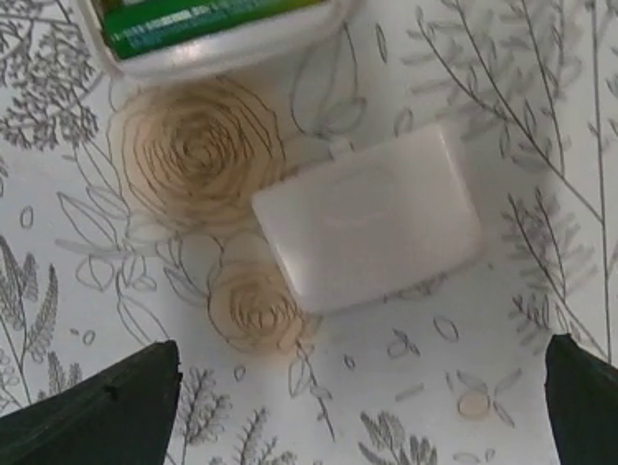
- I'd like the distance from the camera to the spot at pixel <180, 437>.
- 18.4 centimeters
- From where this photo was taken, how far away is the spot at pixel <121, 246>?
- 16.5 centimeters
- Next, the distance between the spot at pixel <518, 124> and the spot at pixel <391, 33>.
- 3.6 centimeters
